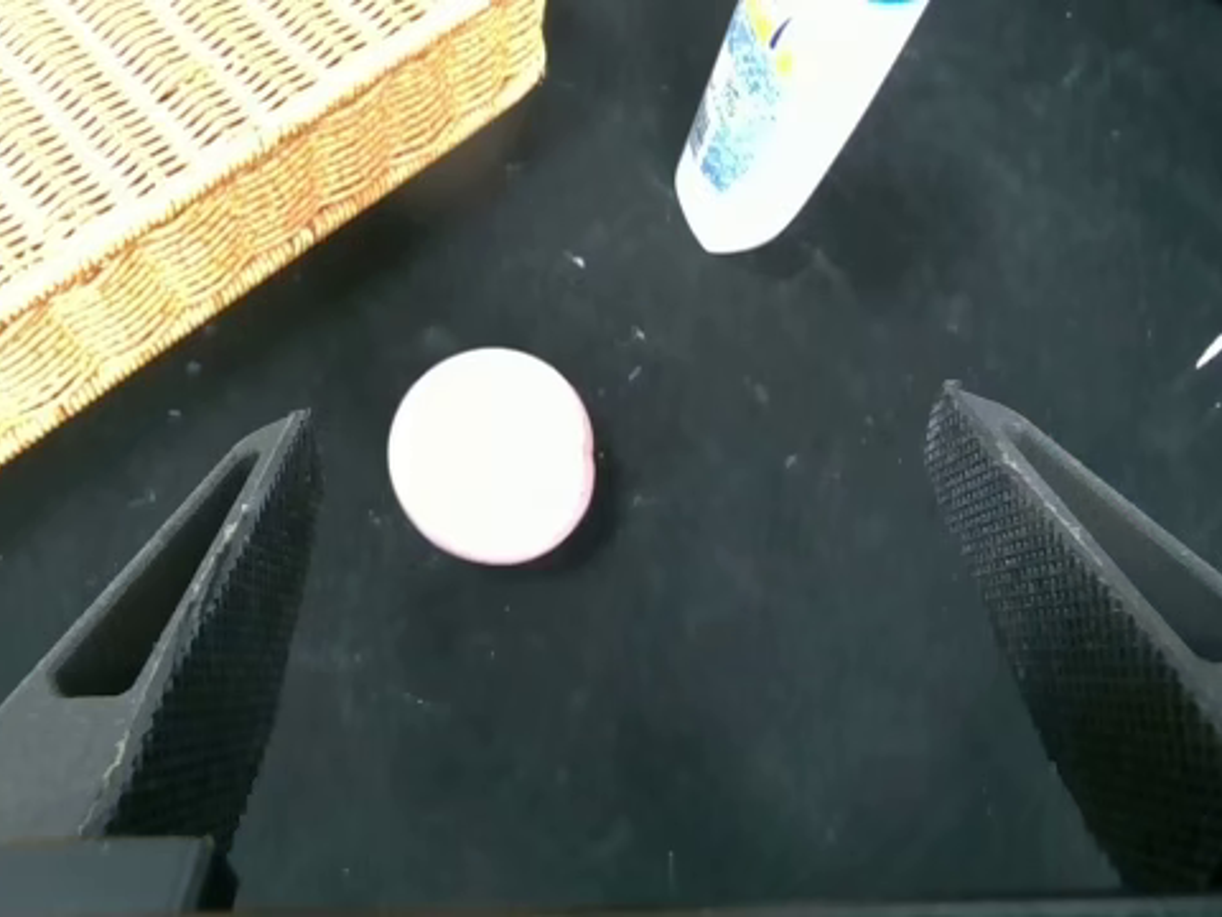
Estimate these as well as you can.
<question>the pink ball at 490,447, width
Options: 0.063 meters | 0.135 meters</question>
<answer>0.063 meters</answer>
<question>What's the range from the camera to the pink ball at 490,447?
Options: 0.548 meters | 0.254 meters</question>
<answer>0.254 meters</answer>
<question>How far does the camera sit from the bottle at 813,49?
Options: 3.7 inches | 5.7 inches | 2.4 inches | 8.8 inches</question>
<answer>8.8 inches</answer>
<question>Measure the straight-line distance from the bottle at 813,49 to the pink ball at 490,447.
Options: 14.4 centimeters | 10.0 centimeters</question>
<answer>14.4 centimeters</answer>
